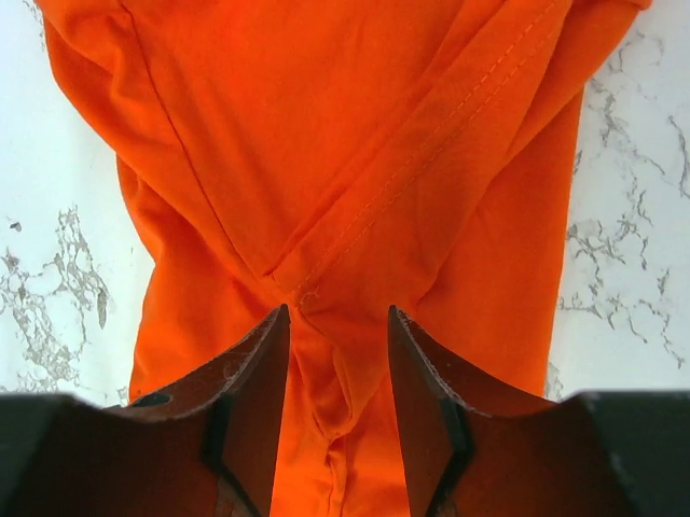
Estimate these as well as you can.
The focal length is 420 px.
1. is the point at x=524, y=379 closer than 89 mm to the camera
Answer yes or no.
no
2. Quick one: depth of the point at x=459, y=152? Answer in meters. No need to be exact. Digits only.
0.15
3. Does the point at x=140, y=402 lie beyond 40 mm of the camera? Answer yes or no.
yes
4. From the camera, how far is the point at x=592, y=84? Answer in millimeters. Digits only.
160
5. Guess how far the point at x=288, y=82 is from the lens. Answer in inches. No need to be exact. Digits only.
7
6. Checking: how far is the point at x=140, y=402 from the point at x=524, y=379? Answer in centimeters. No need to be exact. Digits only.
15
